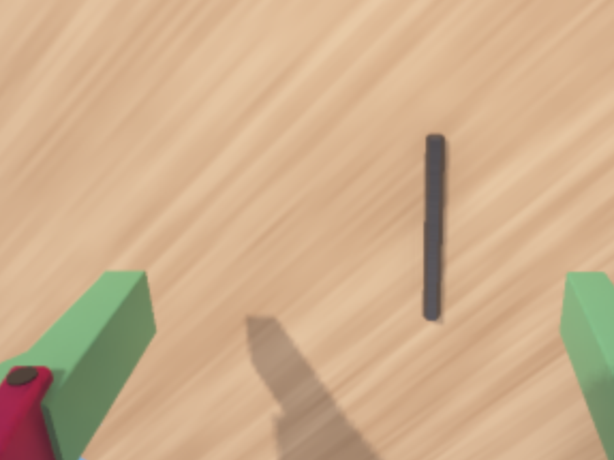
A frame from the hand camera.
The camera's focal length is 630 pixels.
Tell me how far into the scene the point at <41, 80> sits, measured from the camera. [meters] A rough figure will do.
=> 0.18
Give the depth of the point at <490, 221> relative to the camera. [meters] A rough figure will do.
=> 0.17
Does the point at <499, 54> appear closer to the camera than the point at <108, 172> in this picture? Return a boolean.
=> True
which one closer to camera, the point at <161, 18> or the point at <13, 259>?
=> point at <161, 18>
